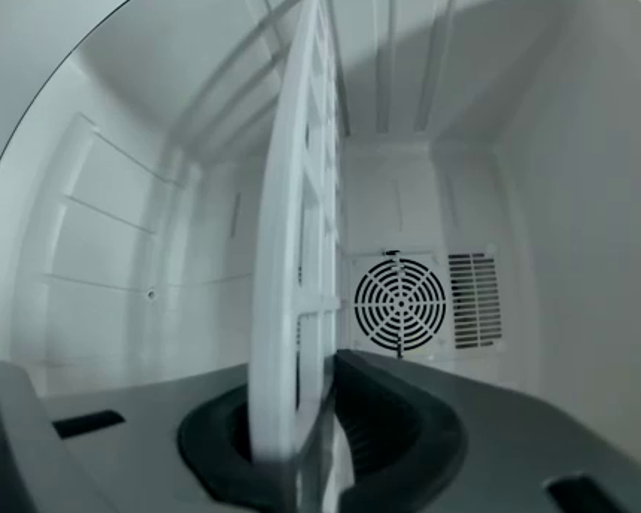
Q1. Camera-to-round fan grille at column 398, row 301 range, in cm?
A1. 19 cm.

Q2. depth from camera for the point at column 362, row 343
(Unit: cm)
A2. 19 cm.

Q3. Could you check if the point at column 501, row 76 is closer to the camera than 30 cm?
A3. Yes.

Q4. How far is the point at column 131, row 246 from me, looking through this camera, in cm?
A4. 18 cm.

Q5. Please report the distance between the lens and the point at column 386, row 70. (Unit: cm)
A5. 14 cm.

Q6. What's the depth of the point at column 243, row 131 in this frame, in cm?
A6. 21 cm.

Q7. depth of the point at column 365, row 240
(Unit: cm)
A7. 21 cm.

Q8. Find the distance between the point at column 127, row 215 and the camera. (Unit: cm)
A8. 17 cm.

